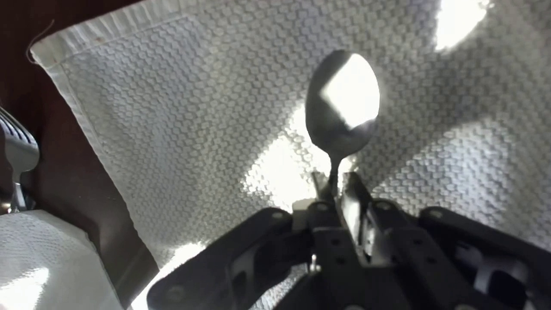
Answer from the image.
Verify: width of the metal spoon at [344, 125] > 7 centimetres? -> no
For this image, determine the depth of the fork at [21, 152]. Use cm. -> approx. 22.3 centimetres
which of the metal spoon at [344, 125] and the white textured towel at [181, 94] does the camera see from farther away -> the white textured towel
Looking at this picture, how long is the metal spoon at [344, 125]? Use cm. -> approx. 4.9 centimetres
